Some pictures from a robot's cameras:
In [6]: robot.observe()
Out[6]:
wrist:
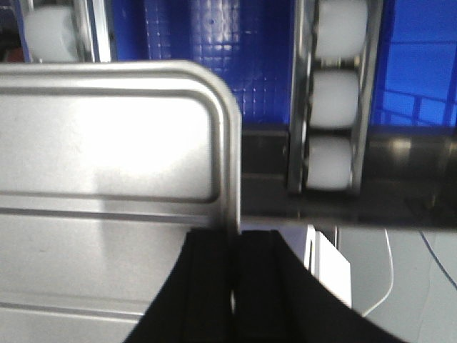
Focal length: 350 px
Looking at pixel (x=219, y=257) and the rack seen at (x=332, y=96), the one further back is the rack seen at (x=332, y=96).
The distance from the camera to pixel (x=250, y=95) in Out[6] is 0.746m.
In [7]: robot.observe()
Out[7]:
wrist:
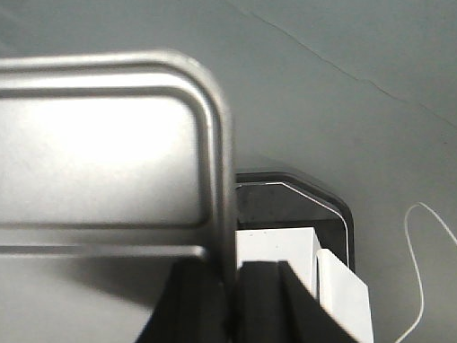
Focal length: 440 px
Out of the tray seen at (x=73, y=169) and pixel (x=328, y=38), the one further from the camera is pixel (x=328, y=38).
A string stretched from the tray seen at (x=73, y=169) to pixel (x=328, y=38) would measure 0.864m.
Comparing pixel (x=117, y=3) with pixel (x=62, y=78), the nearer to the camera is pixel (x=62, y=78).
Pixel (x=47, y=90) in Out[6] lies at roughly 0.130m from the camera.
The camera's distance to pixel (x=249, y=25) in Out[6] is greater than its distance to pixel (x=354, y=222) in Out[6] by 0.526m.
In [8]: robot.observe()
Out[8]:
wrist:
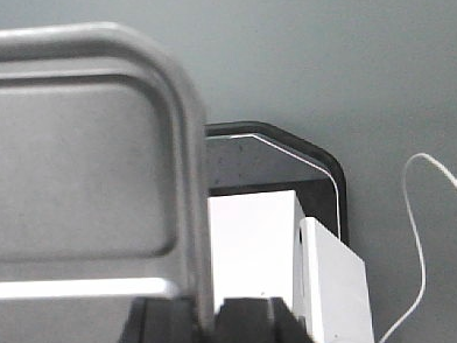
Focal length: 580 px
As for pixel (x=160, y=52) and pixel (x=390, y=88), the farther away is pixel (x=390, y=88).
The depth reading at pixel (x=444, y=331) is 1.102m.
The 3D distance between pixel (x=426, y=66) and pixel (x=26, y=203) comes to 0.871m.
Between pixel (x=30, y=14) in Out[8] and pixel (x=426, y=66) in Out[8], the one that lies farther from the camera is pixel (x=30, y=14) in Out[8].
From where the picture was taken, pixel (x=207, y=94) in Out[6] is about 0.122m away.
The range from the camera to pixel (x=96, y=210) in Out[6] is 0.141m.
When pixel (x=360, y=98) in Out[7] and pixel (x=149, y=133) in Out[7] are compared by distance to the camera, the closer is pixel (x=149, y=133) in Out[7].
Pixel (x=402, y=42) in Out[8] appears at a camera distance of 0.898m.
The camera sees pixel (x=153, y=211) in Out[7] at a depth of 0.121m.
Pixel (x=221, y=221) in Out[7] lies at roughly 0.118m from the camera.
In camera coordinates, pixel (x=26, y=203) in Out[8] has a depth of 0.119m.
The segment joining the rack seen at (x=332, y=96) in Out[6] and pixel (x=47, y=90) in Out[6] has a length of 0.143m.
